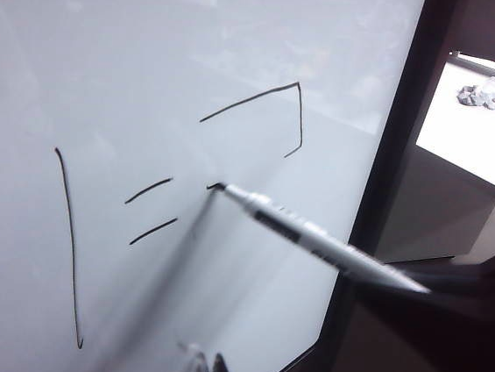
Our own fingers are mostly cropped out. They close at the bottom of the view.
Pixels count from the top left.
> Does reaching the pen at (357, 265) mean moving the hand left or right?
Right
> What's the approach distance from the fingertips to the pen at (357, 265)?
10.5 cm
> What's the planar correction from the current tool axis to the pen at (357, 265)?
Right: 6.7 cm, then down: 4.7 cm
